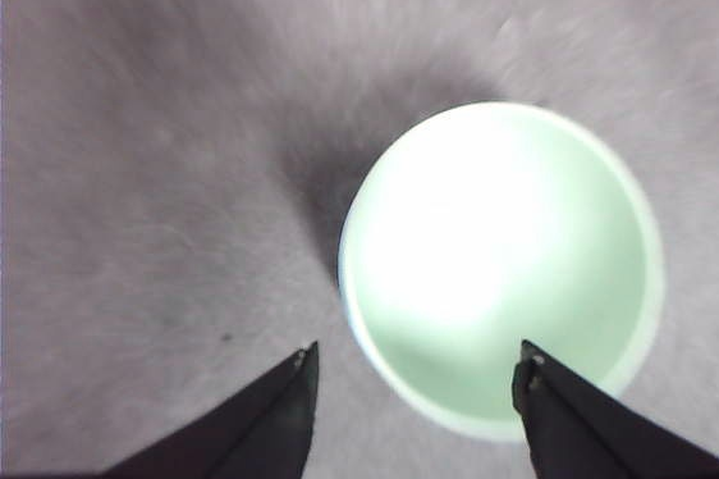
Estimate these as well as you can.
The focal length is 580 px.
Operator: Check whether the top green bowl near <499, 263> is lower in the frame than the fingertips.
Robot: No.
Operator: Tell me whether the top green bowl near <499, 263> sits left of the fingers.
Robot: no
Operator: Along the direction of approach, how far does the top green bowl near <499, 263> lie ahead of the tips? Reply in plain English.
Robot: Still 190 mm.
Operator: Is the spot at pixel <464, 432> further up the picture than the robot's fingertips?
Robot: No.
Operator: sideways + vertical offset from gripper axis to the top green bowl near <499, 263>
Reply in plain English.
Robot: Move 43 mm right and 51 mm down.
